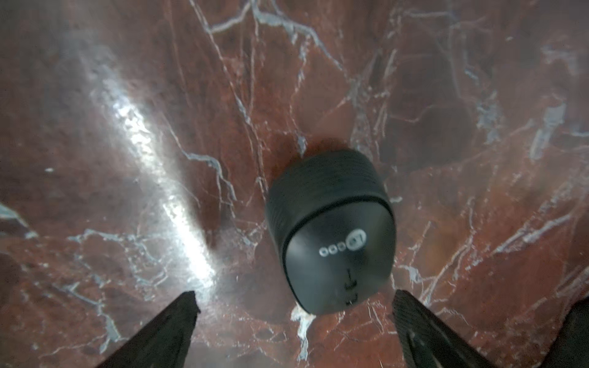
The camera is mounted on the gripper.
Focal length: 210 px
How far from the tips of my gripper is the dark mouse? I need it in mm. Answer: 42
